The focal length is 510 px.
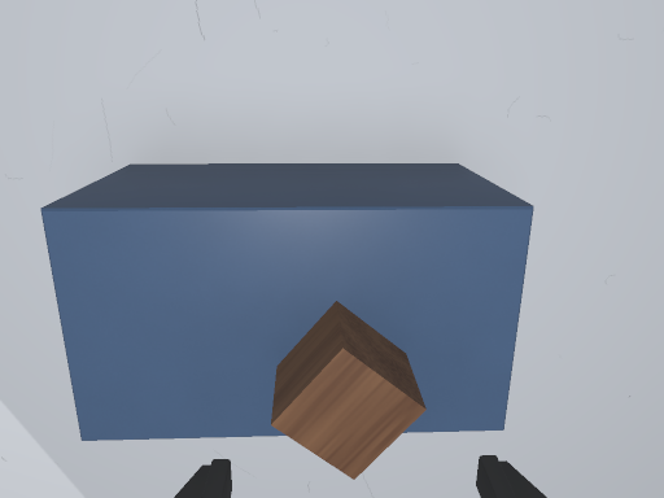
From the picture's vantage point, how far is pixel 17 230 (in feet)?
0.823

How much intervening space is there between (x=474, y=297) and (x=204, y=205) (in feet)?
0.312

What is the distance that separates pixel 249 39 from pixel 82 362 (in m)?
0.150

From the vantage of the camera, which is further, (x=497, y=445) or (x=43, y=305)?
(x=497, y=445)

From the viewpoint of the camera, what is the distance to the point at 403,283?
0.567ft

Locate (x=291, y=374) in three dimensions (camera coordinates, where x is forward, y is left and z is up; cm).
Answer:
(16.3, 1.3, -4.0)

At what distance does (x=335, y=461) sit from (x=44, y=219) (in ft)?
0.381

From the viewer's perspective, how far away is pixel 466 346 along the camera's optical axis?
18.2 centimetres

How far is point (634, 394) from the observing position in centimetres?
29.8

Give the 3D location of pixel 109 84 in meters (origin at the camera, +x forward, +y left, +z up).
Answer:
(0.232, 0.100, 0.074)

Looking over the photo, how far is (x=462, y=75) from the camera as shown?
0.238 metres

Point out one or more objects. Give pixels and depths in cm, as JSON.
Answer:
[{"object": "block", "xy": [345, 392], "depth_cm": 14.7}, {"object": "box", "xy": [258, 275], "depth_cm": 16.9}]

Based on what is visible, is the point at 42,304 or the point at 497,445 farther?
the point at 497,445

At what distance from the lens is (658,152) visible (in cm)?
25.4

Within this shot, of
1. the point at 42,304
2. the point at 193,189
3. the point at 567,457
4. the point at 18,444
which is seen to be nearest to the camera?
the point at 193,189

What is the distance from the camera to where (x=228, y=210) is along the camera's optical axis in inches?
6.38

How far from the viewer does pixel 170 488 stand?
0.997ft

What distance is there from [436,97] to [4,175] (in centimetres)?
20.6
